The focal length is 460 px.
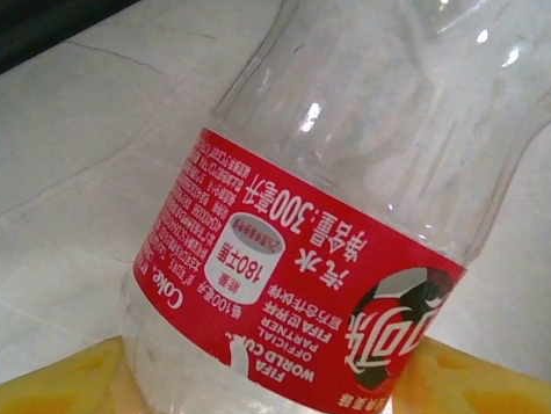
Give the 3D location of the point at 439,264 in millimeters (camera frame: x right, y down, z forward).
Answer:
(27, 10, 77)

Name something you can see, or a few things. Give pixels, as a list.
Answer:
- clear red-labelled bottle (301, 288)

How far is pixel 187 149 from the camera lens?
0.127 metres

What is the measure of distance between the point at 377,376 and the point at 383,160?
38 mm

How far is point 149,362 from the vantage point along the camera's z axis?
0.079 meters

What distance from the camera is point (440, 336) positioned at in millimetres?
143

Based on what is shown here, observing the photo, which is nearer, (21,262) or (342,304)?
(342,304)

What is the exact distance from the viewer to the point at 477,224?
0.136 m

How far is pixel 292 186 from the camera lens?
7.2cm

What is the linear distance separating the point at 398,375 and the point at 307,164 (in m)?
0.040

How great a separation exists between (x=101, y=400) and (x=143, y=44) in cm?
9.2

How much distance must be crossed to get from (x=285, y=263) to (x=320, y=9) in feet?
0.238

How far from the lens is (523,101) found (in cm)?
13.5

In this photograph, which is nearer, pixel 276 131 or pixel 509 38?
pixel 276 131

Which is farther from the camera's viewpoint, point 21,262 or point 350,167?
point 21,262

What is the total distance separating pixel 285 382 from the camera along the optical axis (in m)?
0.075

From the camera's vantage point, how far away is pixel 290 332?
0.074 m

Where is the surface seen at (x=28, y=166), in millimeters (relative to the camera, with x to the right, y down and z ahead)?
(-68, -11, 124)
